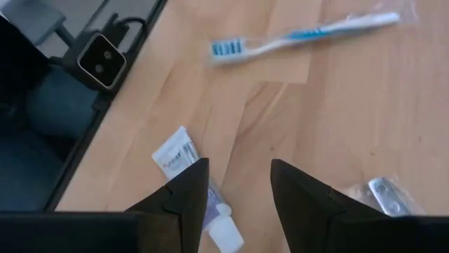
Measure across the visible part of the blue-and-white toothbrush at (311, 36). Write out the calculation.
Physical span ≈ 15.8 cm
Endpoints: (211, 54), (397, 22)
Apparent span = sqrt((397 - 211)^2 + (54 - 22)^2) = 189 px
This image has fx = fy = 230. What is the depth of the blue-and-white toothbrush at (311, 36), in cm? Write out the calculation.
Depth = focal length * physical span / apparent span = 230 * 15.8 / 189 = 19.2 cm
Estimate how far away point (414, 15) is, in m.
0.185
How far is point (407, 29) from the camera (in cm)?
18.1
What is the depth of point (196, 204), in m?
0.077
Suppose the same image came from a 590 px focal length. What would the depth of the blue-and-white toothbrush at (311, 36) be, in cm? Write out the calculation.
Depth = focal length * physical span / apparent span = 590 * 15.8 / 189 = 49.3 cm
